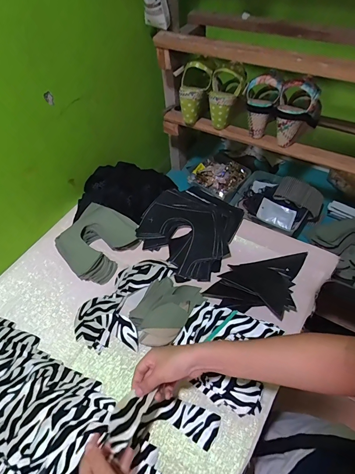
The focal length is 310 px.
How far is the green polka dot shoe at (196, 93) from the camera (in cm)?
78.6
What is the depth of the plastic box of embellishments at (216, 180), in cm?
97.5
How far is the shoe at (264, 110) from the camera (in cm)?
72.3
